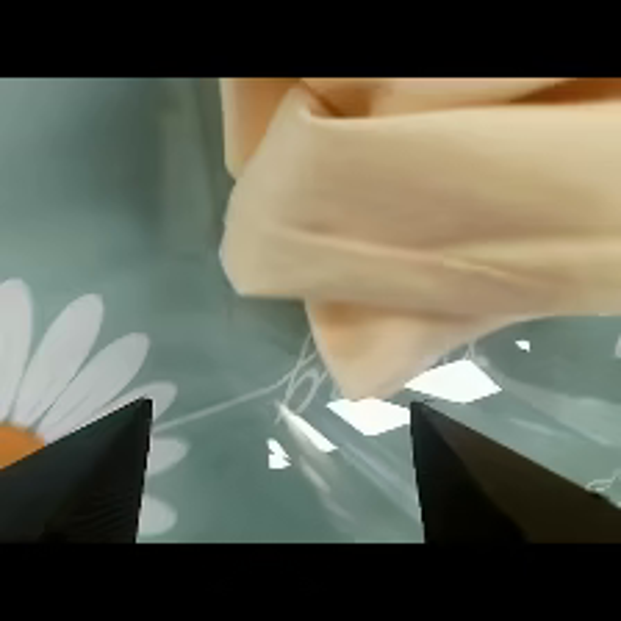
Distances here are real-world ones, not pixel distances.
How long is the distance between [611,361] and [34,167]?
27.6 cm

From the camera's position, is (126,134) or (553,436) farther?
(553,436)

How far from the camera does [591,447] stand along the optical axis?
0.34 m

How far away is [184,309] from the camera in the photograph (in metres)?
0.21

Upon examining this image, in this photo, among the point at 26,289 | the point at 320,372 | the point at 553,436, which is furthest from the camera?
the point at 553,436

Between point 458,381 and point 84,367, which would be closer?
point 84,367

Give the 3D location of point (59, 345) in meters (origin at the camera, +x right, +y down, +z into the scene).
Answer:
(-0.067, 0.007, 0.196)

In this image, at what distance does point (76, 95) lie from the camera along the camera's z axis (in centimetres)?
18.4

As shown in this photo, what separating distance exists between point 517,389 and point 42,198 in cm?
21.6

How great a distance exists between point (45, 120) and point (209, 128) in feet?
0.15

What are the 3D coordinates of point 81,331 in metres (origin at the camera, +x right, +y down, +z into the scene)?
(-0.062, 0.003, 0.198)

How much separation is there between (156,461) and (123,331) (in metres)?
0.05

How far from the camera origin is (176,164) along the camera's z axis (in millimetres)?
201

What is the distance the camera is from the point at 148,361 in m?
0.21

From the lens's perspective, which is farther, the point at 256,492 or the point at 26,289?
the point at 256,492

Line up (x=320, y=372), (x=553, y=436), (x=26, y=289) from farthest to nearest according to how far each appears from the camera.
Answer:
(x=553, y=436), (x=320, y=372), (x=26, y=289)

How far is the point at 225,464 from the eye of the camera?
235mm

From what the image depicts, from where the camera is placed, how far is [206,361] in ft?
0.72

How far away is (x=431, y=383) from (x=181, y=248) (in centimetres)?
12.3

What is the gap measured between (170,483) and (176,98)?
0.12 m

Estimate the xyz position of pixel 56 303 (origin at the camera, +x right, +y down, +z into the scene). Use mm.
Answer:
(-67, -5, 193)

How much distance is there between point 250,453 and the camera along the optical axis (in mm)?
239

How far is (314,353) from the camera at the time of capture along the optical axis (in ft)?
0.79
